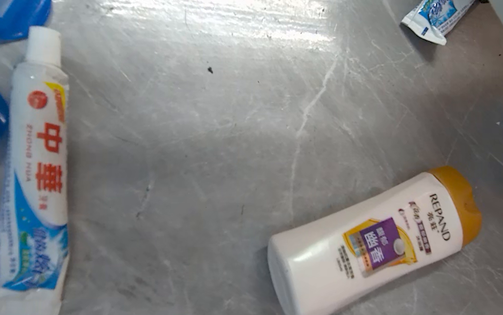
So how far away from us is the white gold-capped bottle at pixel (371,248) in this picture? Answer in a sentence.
The estimated depth of the white gold-capped bottle at pixel (371,248) from the camera is 15.9 centimeters.
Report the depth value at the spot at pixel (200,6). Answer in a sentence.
In camera coordinates, the spot at pixel (200,6) has a depth of 17.1 centimeters.
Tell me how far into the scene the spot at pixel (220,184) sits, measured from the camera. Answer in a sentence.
The distance between the lens and the spot at pixel (220,184) is 16.8 centimeters.
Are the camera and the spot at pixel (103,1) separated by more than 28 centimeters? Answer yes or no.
no
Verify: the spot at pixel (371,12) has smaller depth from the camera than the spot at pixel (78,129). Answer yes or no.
no
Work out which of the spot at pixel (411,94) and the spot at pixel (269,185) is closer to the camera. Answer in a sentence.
Of the spot at pixel (411,94) and the spot at pixel (269,185), the lower depth value goes to the spot at pixel (269,185).
